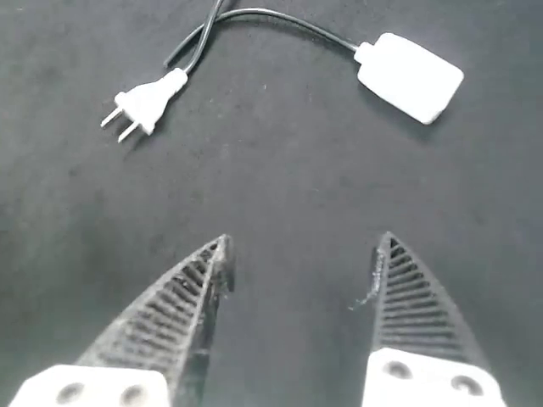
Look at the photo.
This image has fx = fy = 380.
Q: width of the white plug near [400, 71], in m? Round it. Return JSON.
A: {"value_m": 0.04}
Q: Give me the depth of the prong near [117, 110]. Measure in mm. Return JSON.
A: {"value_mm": 216}
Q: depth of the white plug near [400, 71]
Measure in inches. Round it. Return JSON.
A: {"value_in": 9}
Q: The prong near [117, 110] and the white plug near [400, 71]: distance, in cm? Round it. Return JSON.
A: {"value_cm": 16}
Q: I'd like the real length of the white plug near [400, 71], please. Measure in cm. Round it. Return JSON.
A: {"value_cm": 6}
